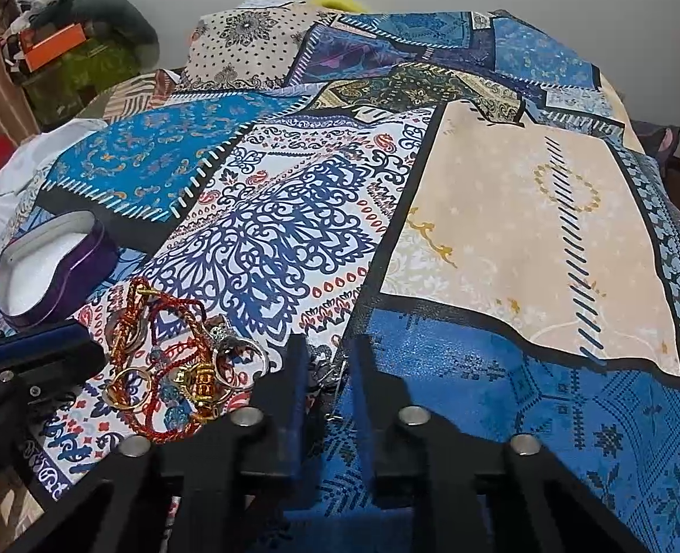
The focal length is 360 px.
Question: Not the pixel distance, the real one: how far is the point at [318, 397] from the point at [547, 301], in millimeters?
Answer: 111 mm.

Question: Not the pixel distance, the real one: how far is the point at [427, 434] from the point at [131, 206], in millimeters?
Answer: 285 mm.

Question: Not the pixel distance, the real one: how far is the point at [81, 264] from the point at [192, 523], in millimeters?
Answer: 208 mm.

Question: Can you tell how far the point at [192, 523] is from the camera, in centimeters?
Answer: 4.8 cm.

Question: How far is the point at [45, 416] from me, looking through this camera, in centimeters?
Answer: 10.3 cm.

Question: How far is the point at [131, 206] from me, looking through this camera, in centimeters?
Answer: 26.2 cm.

